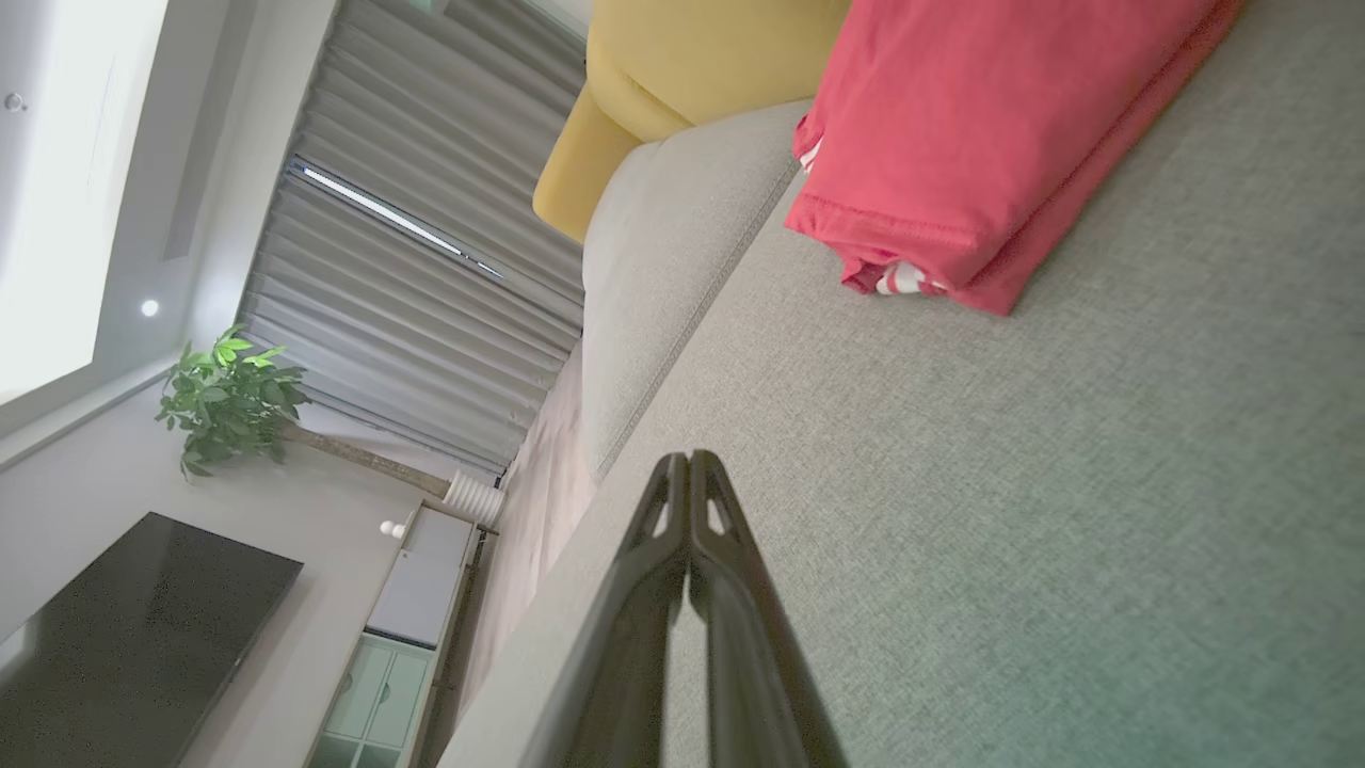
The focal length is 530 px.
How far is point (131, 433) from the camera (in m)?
2.708
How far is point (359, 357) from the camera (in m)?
3.647
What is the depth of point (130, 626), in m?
1.960
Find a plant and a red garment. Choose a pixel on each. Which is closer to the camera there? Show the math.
Plant: at (235, 396), depth: about 280.4 cm
Red garment: at (993, 97), depth: about 16.3 cm
Compare the depths: 16.3 < 280.4
Answer: red garment
